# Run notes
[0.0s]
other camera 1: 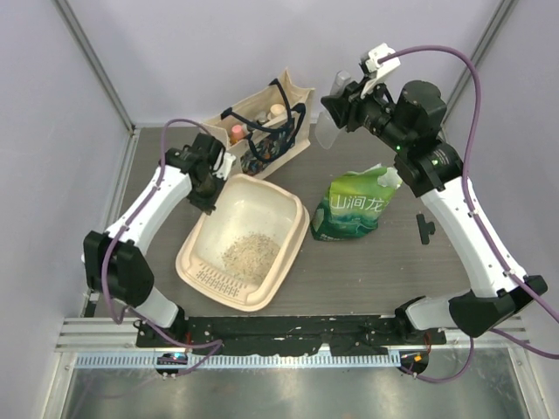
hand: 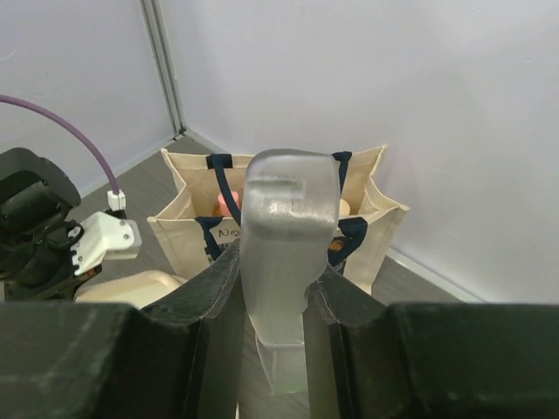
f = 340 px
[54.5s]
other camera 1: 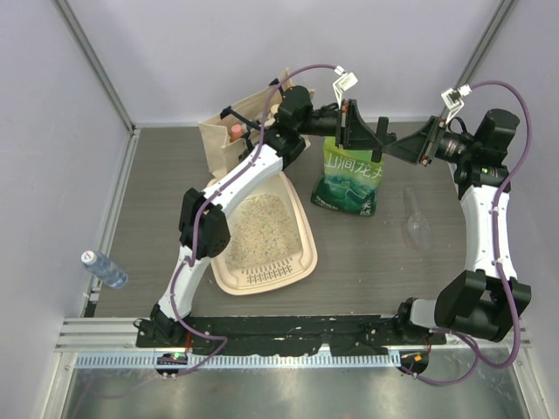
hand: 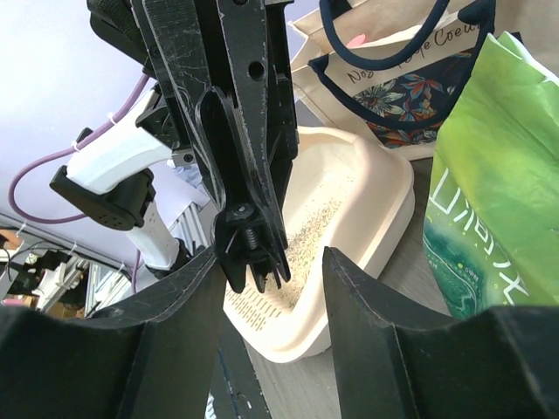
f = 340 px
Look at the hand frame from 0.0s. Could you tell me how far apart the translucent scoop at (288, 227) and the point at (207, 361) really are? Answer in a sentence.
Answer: A straight line from the translucent scoop at (288, 227) to the point at (207, 361) would be 0.030 metres long.
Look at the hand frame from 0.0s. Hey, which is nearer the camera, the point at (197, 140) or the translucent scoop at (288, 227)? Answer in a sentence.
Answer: Of the point at (197, 140) and the translucent scoop at (288, 227), the lower depth value goes to the translucent scoop at (288, 227).
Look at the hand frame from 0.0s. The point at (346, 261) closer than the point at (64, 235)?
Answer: No.
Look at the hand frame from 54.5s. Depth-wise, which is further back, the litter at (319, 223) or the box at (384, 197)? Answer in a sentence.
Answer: Of the litter at (319, 223) and the box at (384, 197), the camera is farther from the litter.
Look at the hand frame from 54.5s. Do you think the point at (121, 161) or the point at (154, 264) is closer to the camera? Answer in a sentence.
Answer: Between the point at (121, 161) and the point at (154, 264), the one closer to the camera is the point at (121, 161).
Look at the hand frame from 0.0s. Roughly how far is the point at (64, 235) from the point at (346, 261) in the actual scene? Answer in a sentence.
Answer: The segment joining the point at (64, 235) and the point at (346, 261) has a length of 0.409 metres.
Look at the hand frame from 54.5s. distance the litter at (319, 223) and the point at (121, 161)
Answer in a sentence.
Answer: The litter at (319, 223) and the point at (121, 161) sit about 0.366 metres from each other.
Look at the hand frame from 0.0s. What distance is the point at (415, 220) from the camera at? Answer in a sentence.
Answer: As far as I can tell, the point at (415, 220) is 0.641 metres from the camera.
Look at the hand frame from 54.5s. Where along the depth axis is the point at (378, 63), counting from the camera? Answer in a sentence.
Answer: As far as I can tell, the point at (378, 63) is 0.377 metres from the camera.
